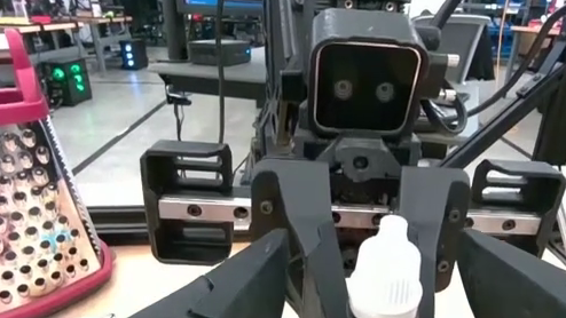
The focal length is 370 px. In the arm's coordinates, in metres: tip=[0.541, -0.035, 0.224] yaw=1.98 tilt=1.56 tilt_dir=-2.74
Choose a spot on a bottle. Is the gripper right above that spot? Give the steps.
Bottle: at (386, 287)
Going straight down, the gripper lands at: (371, 241)
Error right in the image ≈ 0.002 m
Error up in the image ≈ -0.021 m
Image right, in the arm's axes = (cos(yaw), sin(yaw)) = (cos(1.98), sin(1.98)) = (-0.398, 0.917)
Image up, in the arm's axes = (-sin(yaw), cos(yaw)) = (-0.917, -0.398)
Move = error right × image right + error up × image up = 0.002 × (-0.398, 0.917) + (-0.021) × (-0.917, -0.398) = (0.018, 0.010) m
Target = tip + move = (0.541, -0.035) + (0.018, 0.010) = (0.559, -0.025) m
Length of the move = √(0.018² + 0.010²) = 0.021 m
Lined up (within 0.02 m)? 0.021 ≥ 0.02, so no
